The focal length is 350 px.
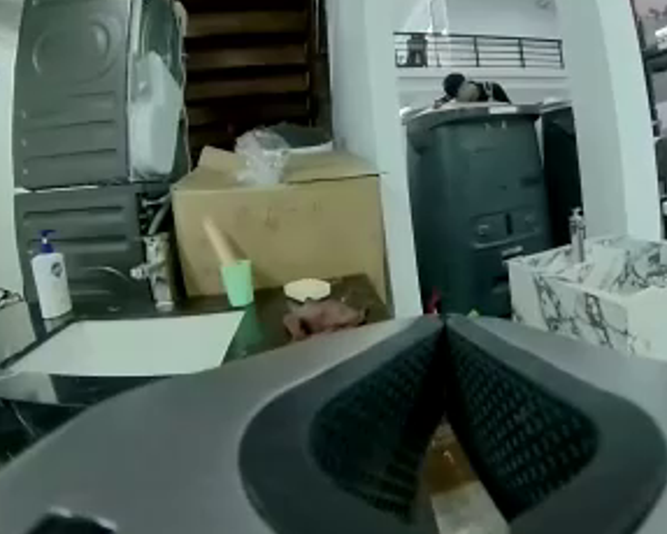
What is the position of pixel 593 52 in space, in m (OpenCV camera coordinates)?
(0.940, -0.744, 0.878)

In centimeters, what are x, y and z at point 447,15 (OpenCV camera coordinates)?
(198.1, -471.4, 523.2)

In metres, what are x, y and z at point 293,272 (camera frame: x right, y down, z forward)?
(-0.101, 0.016, 0.961)

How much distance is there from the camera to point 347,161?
1.13 m

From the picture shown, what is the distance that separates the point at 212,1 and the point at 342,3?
919 millimetres

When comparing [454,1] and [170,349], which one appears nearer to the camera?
[170,349]

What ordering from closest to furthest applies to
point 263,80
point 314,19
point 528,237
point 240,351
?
point 240,351 < point 528,237 < point 314,19 < point 263,80

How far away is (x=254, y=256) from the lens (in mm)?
936

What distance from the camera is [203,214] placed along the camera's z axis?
2.935ft

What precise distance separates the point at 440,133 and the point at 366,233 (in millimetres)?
571

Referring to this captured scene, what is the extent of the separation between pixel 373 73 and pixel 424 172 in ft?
1.54

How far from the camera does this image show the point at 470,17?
205.71 inches

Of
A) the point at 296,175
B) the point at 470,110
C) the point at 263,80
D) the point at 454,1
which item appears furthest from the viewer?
the point at 454,1

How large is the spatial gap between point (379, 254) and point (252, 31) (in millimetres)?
1874

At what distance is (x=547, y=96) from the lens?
206.90 inches

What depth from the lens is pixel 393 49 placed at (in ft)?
3.29

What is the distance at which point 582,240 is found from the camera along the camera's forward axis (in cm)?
90.2

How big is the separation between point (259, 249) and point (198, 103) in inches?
88.62

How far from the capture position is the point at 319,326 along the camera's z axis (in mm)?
630

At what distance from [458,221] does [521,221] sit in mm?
274

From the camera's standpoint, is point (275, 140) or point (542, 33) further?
point (542, 33)

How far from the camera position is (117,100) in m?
1.06

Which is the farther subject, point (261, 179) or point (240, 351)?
point (261, 179)
